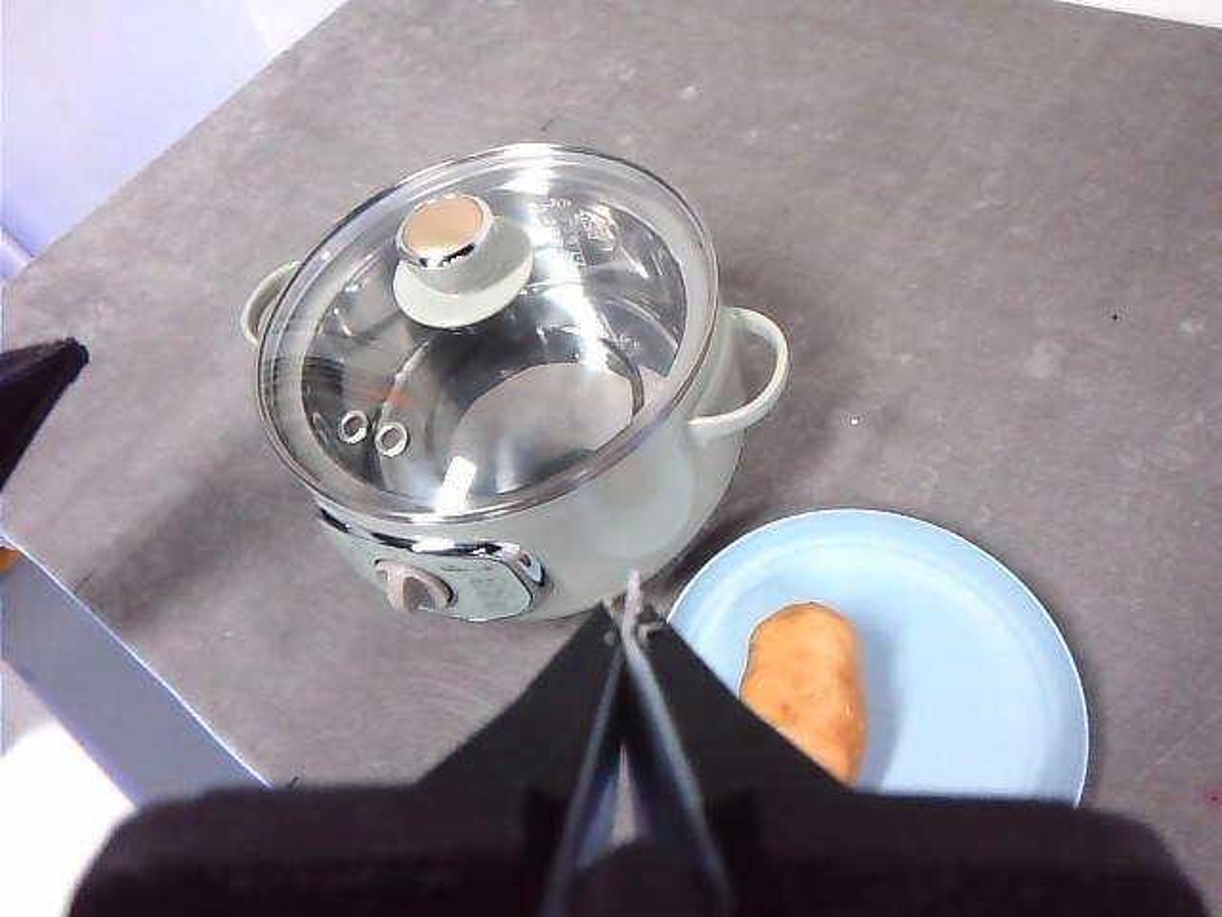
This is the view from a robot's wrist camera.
[INFO] potato position in the image: (806, 684)
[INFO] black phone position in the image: Not in view
[INFO] pixel of the plate: (967, 640)
[INFO] estimated depth of the steamer @ (661, 501): 425 mm
